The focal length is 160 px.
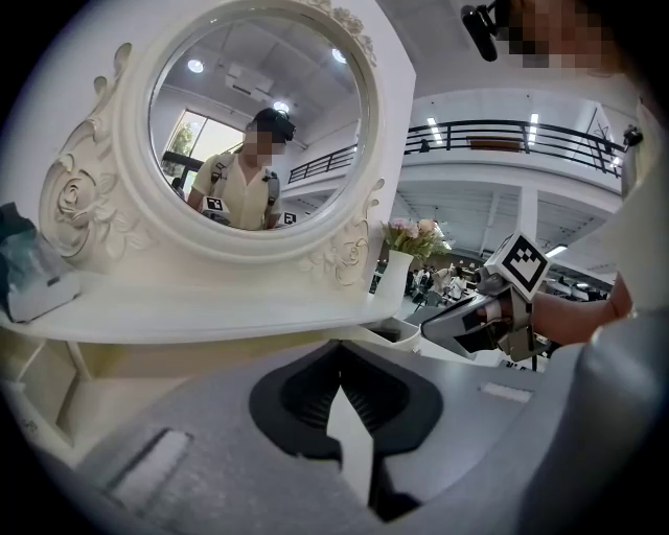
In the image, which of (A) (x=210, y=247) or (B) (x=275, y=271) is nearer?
(A) (x=210, y=247)

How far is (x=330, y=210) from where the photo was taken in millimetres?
318

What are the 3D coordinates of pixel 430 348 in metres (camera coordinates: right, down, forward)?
(0.267, 0.243, 0.381)

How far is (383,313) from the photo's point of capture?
322 mm

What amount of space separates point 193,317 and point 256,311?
0.260 ft

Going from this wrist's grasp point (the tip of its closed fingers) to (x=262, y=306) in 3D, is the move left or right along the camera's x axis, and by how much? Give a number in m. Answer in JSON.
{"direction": "left", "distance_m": 0.116}

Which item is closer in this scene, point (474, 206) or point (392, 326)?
point (392, 326)

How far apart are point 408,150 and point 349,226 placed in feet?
10.897

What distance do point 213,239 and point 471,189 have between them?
9.915ft

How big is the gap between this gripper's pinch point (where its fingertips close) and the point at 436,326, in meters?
0.134

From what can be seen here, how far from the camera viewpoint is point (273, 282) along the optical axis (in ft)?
0.902

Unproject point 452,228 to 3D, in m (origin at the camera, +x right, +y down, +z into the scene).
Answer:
(3.137, -0.964, 3.687)

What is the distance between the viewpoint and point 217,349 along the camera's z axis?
196mm

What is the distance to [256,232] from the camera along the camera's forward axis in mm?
232

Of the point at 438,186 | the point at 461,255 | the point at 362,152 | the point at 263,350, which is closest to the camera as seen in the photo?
the point at 263,350

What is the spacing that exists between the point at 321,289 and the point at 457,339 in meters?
0.275

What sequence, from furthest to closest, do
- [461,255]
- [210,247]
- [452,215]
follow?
[461,255], [452,215], [210,247]

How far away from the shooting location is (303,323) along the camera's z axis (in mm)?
204

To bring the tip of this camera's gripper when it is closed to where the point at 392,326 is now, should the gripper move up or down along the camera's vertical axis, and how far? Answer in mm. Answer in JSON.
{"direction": "down", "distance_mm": 108}

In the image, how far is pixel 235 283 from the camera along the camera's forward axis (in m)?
0.228

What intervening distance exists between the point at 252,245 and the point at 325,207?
0.563 ft

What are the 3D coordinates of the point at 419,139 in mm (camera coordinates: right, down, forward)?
(1626, -2437, 2407)

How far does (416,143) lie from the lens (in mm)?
2450

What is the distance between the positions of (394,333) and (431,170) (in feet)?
9.068

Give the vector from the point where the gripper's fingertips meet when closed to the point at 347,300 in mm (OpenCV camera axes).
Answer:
(17, 30, 243)

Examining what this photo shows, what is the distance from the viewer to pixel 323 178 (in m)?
3.734
